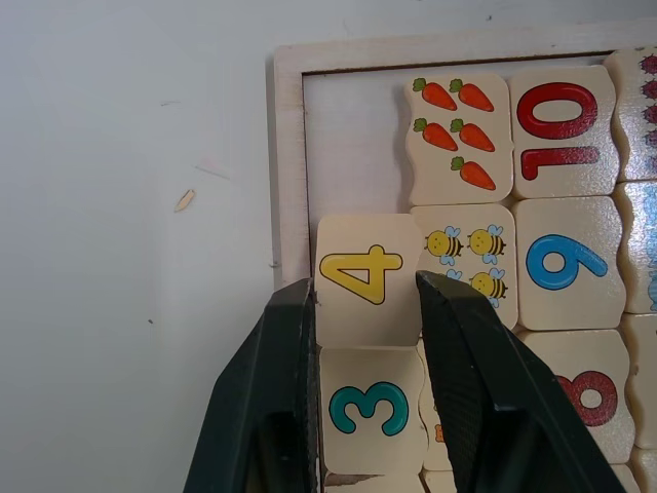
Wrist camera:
What's the camera depth reading for the pale puzzle board @ (290, 165)? Round it.
Answer: 12 cm
What's the camera depth reading for the pale wooden tile @ (364, 291)? Round it.
Answer: 10 cm
What's the camera depth reading for the spot at pixel (187, 58)? Round it.
Answer: 12 cm
What's the camera depth reading for the spot at pixel (278, 19)? Round it.
Answer: 12 cm
What's the camera depth reading for the spot at pixel (201, 256)? Round it.
Answer: 12 cm
